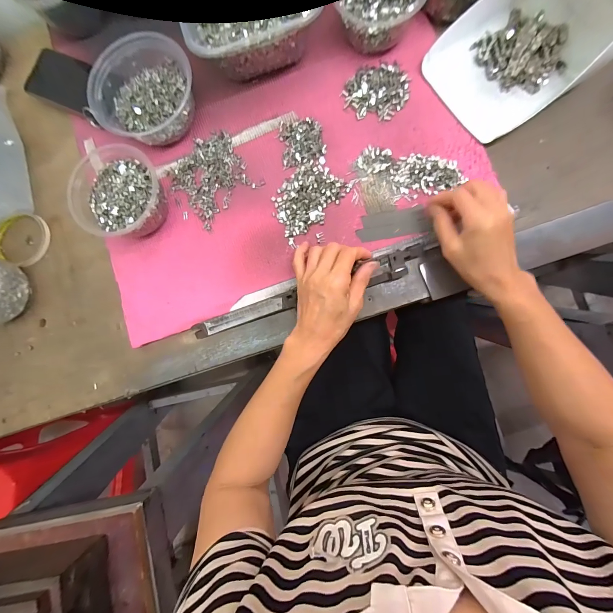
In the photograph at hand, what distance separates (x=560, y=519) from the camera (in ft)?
0.84

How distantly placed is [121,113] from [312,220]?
29.5 centimetres

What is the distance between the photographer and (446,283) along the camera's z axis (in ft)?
1.22

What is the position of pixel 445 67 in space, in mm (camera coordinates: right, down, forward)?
(182, -314, 387)

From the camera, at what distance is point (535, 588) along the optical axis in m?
0.19

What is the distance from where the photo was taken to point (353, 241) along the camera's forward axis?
0.39 meters

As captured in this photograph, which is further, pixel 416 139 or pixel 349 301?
pixel 416 139

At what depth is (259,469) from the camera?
33.4cm

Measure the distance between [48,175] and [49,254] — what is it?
12.0 cm

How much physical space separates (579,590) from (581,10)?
581 mm

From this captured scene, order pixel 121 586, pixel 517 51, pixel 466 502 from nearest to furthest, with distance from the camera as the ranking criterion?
pixel 466 502 → pixel 517 51 → pixel 121 586

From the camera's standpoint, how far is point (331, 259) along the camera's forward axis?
13.24 inches

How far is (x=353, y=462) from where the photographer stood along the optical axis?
15.99 inches

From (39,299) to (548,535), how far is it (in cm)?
64.3

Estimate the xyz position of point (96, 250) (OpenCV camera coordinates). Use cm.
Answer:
(-30.4, -8.1, 42.6)

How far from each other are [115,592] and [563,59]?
940 millimetres

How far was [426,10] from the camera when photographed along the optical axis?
393 mm

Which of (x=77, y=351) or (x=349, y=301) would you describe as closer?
(x=349, y=301)

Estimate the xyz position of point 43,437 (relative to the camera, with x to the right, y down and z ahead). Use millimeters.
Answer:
(-927, 462, 1039)

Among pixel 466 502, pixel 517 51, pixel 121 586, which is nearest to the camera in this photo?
pixel 466 502

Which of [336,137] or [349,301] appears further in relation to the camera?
[336,137]

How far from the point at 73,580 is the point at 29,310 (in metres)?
0.36

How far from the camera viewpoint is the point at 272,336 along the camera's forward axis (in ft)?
1.31
